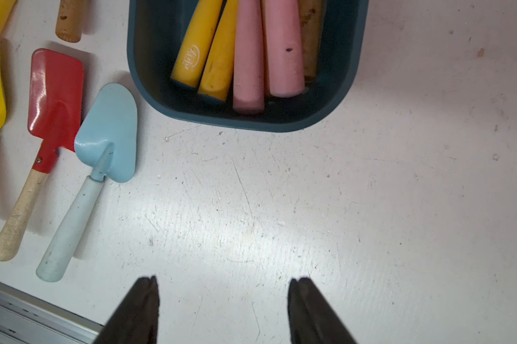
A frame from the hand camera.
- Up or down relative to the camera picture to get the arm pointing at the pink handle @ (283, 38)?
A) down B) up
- B) up
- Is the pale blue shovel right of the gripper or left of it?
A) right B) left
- B) left
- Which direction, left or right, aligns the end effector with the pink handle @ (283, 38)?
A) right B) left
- A) right
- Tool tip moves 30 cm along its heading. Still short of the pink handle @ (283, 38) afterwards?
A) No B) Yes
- A) No
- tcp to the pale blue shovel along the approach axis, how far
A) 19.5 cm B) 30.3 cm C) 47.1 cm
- A) 19.5 cm
